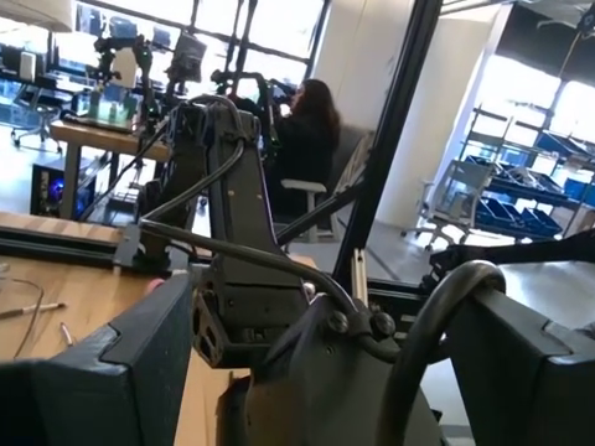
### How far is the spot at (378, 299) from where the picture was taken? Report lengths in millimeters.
approximately 818 mm

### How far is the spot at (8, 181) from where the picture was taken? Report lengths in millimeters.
approximately 2947 mm

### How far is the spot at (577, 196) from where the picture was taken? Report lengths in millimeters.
approximately 4634 mm

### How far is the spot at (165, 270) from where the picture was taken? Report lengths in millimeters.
approximately 677 mm

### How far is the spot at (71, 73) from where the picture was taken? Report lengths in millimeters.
approximately 3438 mm

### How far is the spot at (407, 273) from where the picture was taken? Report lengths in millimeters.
approximately 3350 mm

